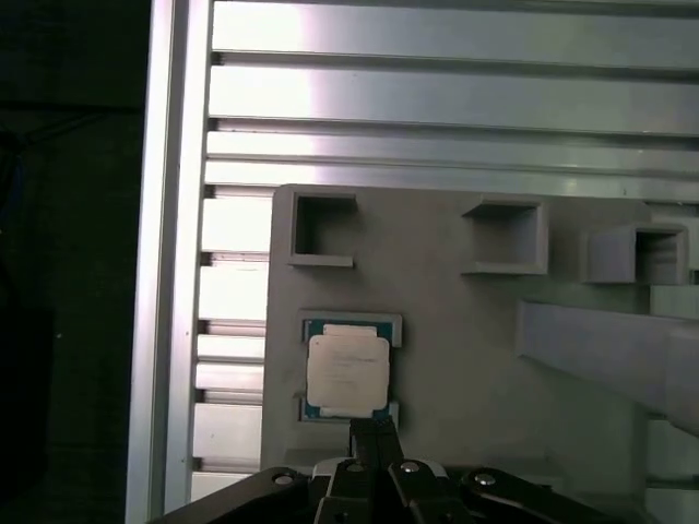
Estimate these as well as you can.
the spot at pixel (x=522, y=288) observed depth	246 millimeters
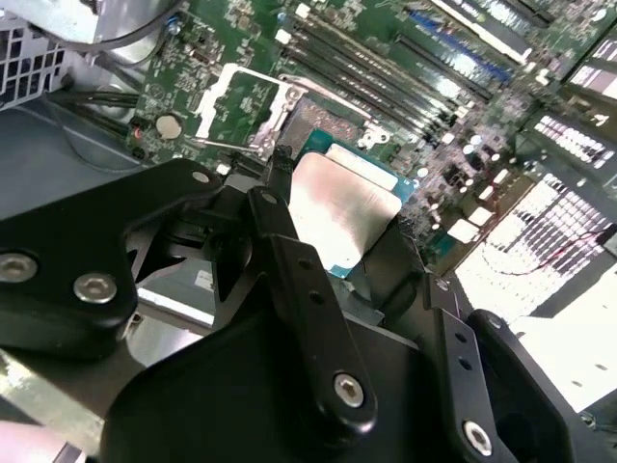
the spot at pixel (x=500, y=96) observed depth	303 millimeters
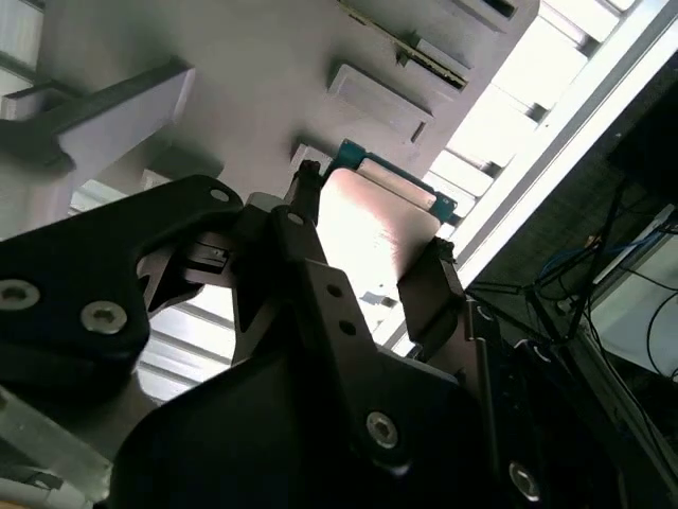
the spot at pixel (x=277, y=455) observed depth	60 millimeters
